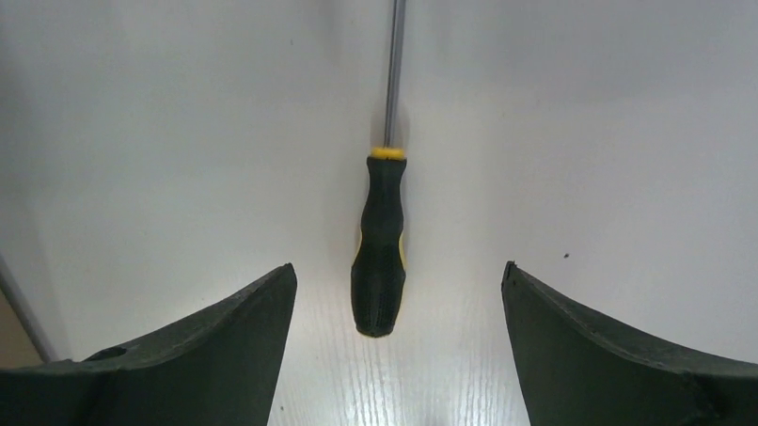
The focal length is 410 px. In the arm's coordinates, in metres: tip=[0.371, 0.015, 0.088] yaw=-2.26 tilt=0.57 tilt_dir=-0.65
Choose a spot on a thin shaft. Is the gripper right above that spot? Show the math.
Thin shaft: at (397, 66)
Going straight down, the gripper lands at: (401, 223)
Offset right in the picture ≈ -0.003 m
Offset up in the picture ≈ 0.074 m
Picture right, in the arm's axes = (cos(yaw), sin(yaw)) = (cos(-2.26), sin(-2.26)) = (-0.636, -0.772)
Picture up, in the arm's axes = (-sin(yaw), cos(yaw)) = (0.772, -0.636)
Move = offset right * picture right + offset up * picture up = -0.003 * (-0.636, -0.772) + 0.074 * (0.772, -0.636) = (0.059, -0.045) m
Goal = tip + move = (0.371, 0.015) + (0.059, -0.045) = (0.430, -0.030) m
Length of the move = sqrt(0.059^2 + (-0.045)^2) = 0.074 m
Lined up (within 0.02 m)? 0.074 >= 0.02, so no
